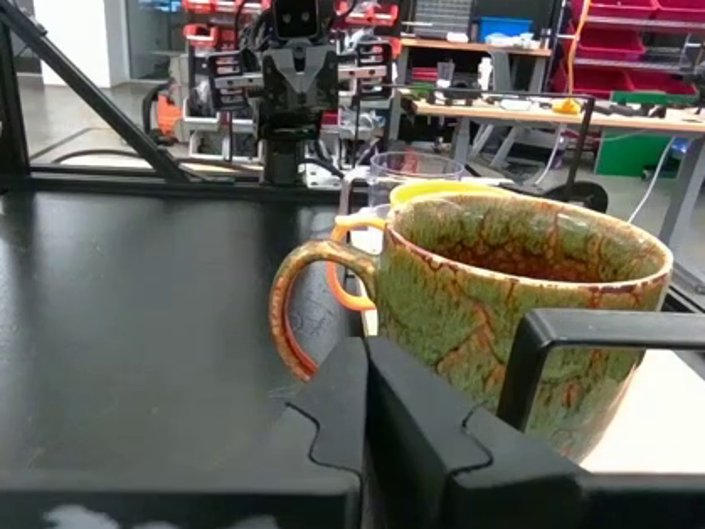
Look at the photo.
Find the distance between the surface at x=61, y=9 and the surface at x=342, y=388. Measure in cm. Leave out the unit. 573.5
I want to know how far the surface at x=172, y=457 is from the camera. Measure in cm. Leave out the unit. 29.8
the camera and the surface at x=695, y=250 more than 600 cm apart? No
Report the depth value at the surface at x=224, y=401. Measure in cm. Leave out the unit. 34.8
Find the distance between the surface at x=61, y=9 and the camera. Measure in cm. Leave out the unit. 463.1
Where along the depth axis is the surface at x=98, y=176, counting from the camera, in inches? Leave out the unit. 28.5
